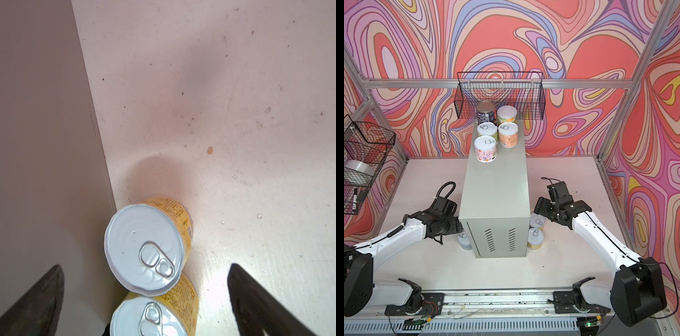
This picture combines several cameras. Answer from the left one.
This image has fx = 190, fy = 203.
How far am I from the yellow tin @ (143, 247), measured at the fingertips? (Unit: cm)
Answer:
7.3 cm in a straight line.
